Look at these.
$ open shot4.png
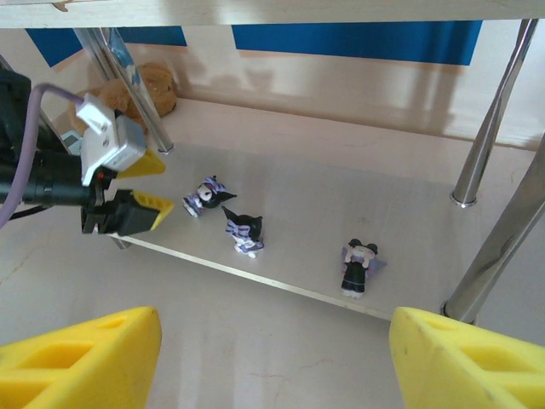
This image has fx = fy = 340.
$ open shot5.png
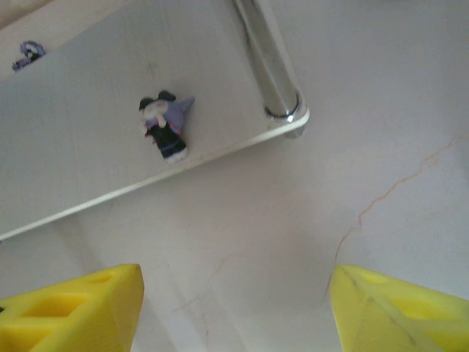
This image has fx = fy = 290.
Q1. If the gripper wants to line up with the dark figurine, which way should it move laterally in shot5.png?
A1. Left

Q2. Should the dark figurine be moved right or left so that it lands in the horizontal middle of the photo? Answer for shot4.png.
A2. Left

